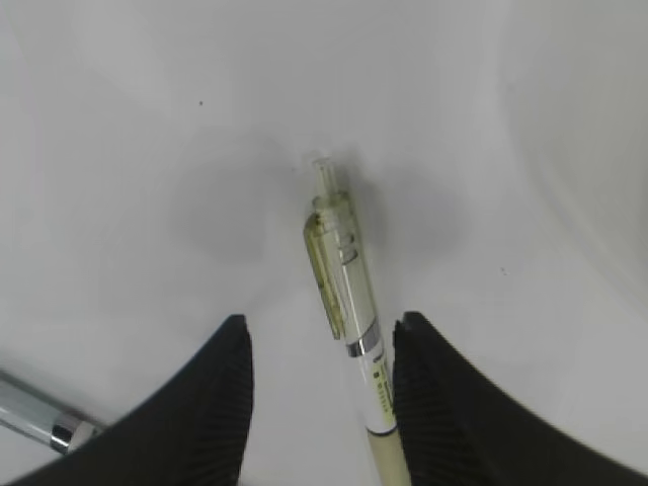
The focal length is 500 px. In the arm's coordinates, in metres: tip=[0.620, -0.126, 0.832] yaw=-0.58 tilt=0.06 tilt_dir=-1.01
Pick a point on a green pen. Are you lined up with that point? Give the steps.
Green pen: at (346, 278)
Where the gripper would land: (314, 267)
Error right in the picture ≈ 0.010 m
Error up in the picture ≈ -0.003 m
Picture right, in the arm's axes = (cos(yaw), sin(yaw)) = (cos(-0.58), sin(-0.58)) = (0.836, -0.548)
Picture up, in the arm's axes = (-sin(yaw), cos(yaw)) = (0.548, 0.836)
Move = error right · picture right + error up · picture up = 0.010 · (0.836, -0.548) + (-0.003) · (0.548, 0.836) = (0.007, -0.008) m
Goal = tip + move = (0.620, -0.126) + (0.007, -0.008) = (0.627, -0.134) m
Distance to move = √(0.007² + (-0.008)²) = 0.011 m
Lined up (within 0.02 m)? 0.011 < 0.02, so yes
